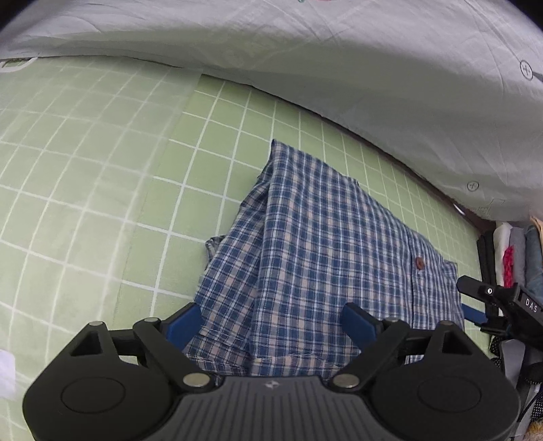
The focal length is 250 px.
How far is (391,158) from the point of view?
1.347ft

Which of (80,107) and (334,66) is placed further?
(334,66)

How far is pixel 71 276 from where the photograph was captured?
5.39 inches

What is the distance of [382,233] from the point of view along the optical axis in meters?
0.21

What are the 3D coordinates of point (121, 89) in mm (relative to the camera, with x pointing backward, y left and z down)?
(-205, 166, -175)

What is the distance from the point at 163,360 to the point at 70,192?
0.17 m

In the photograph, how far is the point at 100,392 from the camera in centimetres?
4.6

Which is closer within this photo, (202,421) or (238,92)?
(202,421)

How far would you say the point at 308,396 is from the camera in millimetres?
54

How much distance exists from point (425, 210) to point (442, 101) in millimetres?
215

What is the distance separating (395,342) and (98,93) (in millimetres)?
328

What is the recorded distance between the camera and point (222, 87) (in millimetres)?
274

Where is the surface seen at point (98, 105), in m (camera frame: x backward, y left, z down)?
(-0.186, 0.179, -0.146)

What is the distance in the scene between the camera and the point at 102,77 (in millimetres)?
197

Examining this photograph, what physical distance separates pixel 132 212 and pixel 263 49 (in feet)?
0.73

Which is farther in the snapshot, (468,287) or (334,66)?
(334,66)

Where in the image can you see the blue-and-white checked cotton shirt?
(326, 257)

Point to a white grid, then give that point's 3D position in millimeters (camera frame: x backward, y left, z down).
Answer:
(101, 166), at (-173, 144, -69)

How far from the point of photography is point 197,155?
22.1cm
